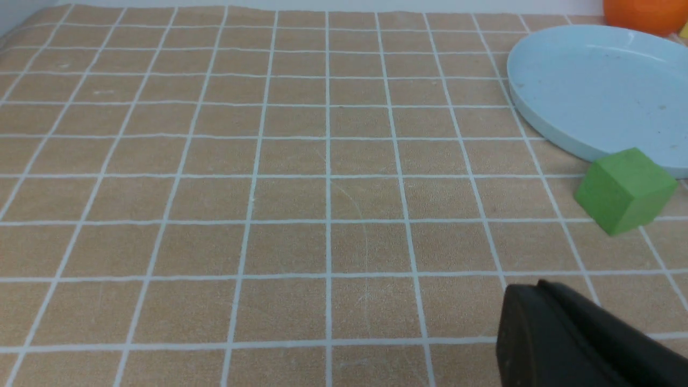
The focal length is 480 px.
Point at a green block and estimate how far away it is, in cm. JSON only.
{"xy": [626, 188], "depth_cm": 27.6}
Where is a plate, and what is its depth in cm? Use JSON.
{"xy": [598, 76], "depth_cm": 42.1}
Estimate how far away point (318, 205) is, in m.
0.303
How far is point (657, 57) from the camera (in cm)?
43.2
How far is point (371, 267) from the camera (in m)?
0.271
